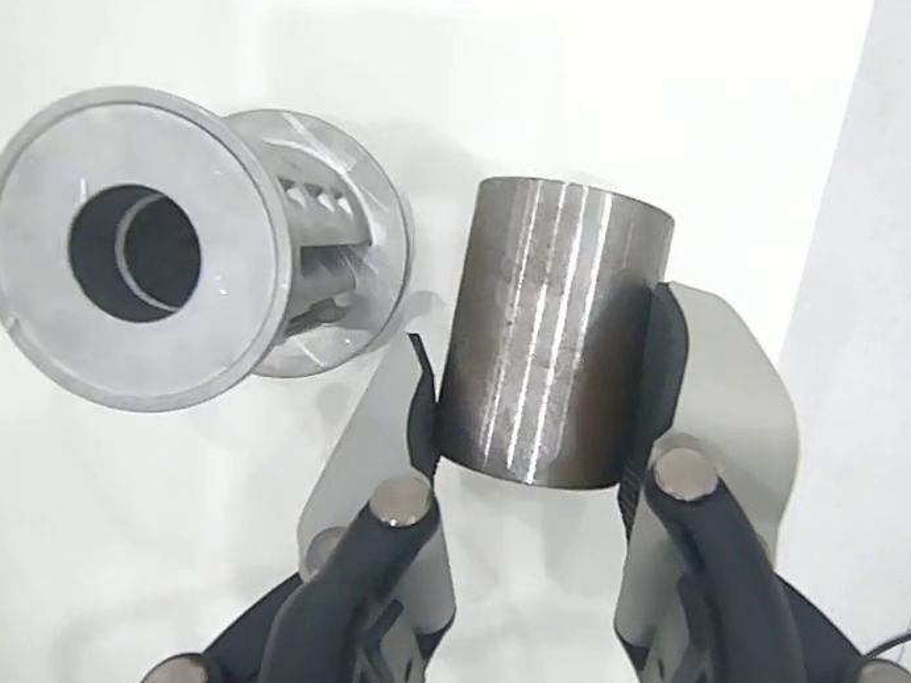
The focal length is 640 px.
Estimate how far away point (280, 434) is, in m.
0.159
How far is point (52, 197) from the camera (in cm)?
9.1
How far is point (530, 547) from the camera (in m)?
0.162
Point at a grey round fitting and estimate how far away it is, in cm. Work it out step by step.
Location: (165, 249)
Opposite edges: (168, 409), (215, 114)
Size in pixels = sqrt((215 - 168)^2 + (409 - 114)^2) = 299 px
Real size ≈ 4.4 cm
Distance = focal length * real size / size in pixels = 640 * 4.4 / 299 = 9.4 cm
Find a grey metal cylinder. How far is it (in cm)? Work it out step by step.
Location: (563, 268)
Opposite edges: (522, 481), (580, 185)
Size in pixels = sqrt((580 - 522)^2 + (481 - 185)^2) = 302 px
Real size ≈ 4.9 cm
Distance = focal length * real size / size in pixels = 640 * 4.9 / 302 = 10.4 cm
